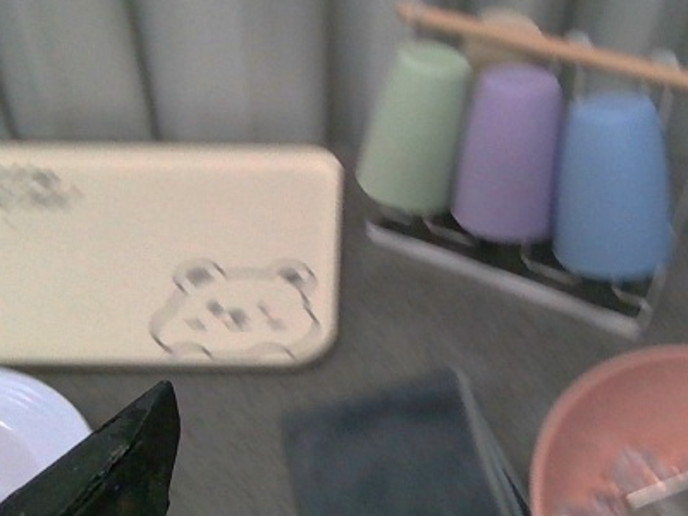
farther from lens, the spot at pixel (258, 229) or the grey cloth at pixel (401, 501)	the spot at pixel (258, 229)
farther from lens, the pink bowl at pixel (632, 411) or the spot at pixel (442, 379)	the spot at pixel (442, 379)
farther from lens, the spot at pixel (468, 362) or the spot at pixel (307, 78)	the spot at pixel (307, 78)
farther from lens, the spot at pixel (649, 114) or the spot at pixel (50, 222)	the spot at pixel (50, 222)
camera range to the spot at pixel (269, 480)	15.7 inches
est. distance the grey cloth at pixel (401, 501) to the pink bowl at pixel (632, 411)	5.3 inches
